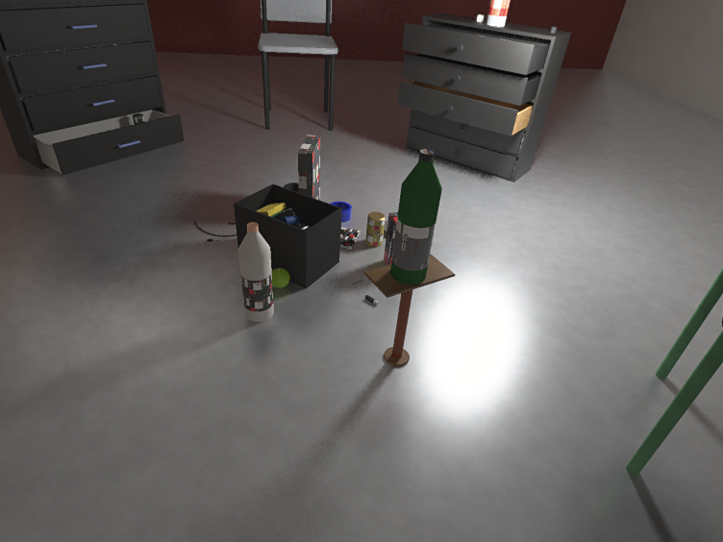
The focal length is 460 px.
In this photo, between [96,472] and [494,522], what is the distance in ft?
2.77

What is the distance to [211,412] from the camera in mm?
1120

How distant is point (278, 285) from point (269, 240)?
153 millimetres

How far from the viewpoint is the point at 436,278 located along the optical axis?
3.727 ft

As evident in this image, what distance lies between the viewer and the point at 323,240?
153.3 centimetres

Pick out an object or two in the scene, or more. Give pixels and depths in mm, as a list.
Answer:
- sponge (272,209): 1577 mm
- bottle (416,221): 1009 mm
- can (375,229): 1741 mm
- box (310,167): 1772 mm

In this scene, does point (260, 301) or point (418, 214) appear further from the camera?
point (260, 301)

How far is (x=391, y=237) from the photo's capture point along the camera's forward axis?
5.232 feet

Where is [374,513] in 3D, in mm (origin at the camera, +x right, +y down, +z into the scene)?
(26, 500, 949)

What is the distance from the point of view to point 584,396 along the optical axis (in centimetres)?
124.9

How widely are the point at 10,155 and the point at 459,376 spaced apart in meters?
2.37

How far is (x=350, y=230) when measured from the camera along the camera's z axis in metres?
1.86

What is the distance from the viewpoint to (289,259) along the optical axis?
1521 millimetres

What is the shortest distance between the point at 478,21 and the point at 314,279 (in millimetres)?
1571

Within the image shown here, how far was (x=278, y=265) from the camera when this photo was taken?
5.140 feet

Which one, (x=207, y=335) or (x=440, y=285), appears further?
(x=440, y=285)

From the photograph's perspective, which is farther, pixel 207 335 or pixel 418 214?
pixel 207 335

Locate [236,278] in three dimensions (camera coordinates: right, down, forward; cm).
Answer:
(-42.3, 2.4, 156.8)
